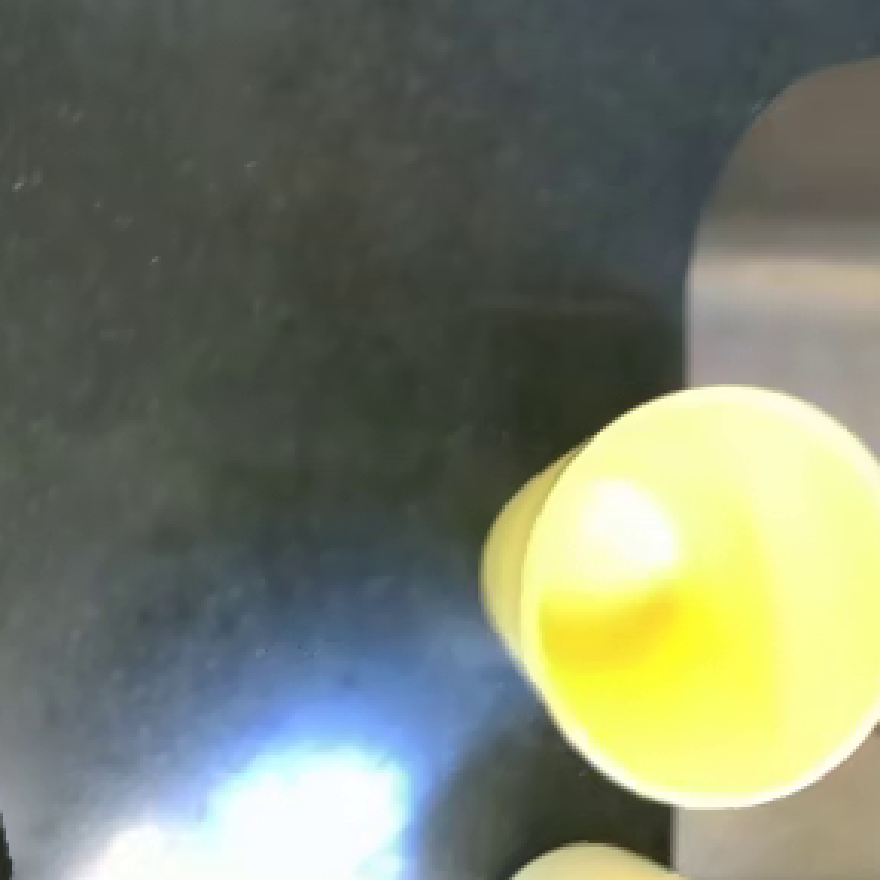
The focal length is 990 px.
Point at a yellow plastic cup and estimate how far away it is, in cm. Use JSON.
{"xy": [701, 549], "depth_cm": 24.3}
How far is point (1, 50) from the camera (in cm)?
23.6
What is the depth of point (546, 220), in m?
0.263
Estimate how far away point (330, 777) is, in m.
0.252
